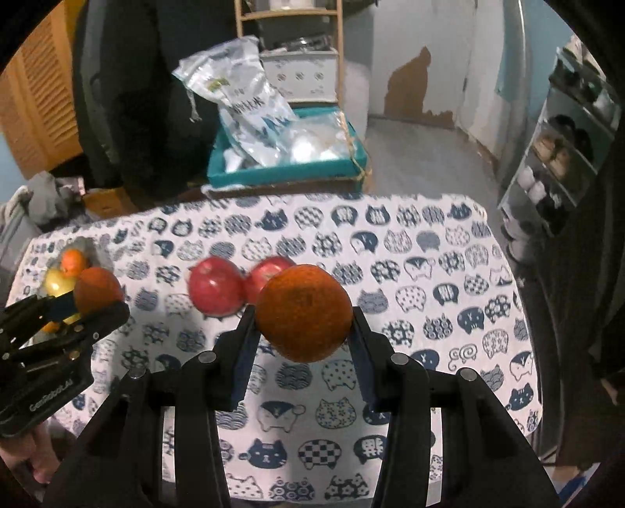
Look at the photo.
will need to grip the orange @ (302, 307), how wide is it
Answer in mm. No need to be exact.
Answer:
approximately 39 mm
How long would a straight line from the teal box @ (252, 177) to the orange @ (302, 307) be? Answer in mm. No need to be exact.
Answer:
approximately 441 mm
